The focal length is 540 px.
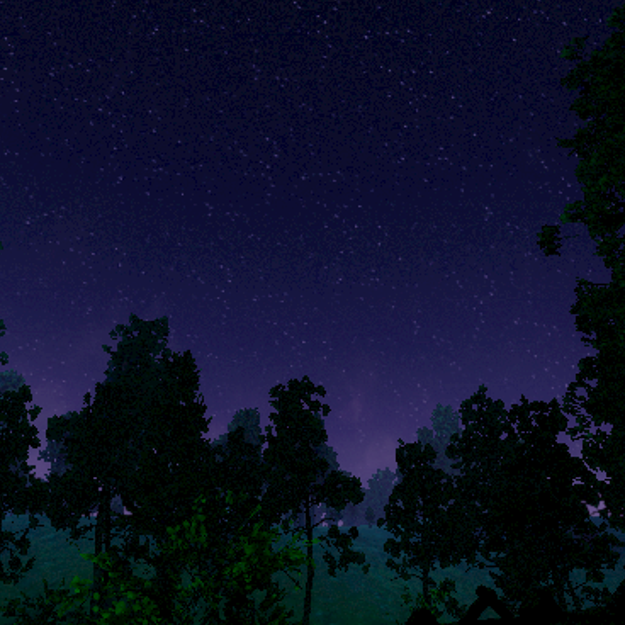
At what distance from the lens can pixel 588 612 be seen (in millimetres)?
5606

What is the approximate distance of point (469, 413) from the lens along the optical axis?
59.1 meters

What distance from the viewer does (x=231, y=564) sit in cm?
2283

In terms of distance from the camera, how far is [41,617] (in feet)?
133

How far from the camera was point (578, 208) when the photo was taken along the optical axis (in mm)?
43400
